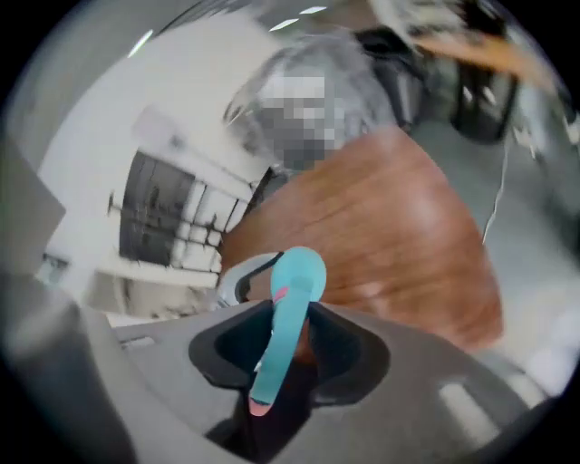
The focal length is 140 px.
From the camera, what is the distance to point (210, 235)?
5.318 feet

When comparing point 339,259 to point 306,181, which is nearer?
point 339,259

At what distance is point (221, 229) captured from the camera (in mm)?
1695

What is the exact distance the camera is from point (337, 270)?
297mm

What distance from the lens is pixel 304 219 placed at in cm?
40.1

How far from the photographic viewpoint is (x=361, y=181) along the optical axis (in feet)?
1.025

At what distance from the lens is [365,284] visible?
249 millimetres

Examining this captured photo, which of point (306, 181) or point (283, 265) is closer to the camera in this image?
point (283, 265)

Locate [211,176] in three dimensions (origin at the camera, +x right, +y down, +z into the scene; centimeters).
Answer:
(-89.7, -63.7, 135.0)

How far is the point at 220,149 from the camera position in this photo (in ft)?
4.177

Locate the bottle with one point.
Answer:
(300, 270)

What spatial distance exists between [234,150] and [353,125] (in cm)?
137.3

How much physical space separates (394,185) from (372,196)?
0.057 m

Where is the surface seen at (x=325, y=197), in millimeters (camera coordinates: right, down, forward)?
(96, -101, 373)

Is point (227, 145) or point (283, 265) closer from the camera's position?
point (283, 265)

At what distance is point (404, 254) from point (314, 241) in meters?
0.213

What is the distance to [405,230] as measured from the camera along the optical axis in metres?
0.222

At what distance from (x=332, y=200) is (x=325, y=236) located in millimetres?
98
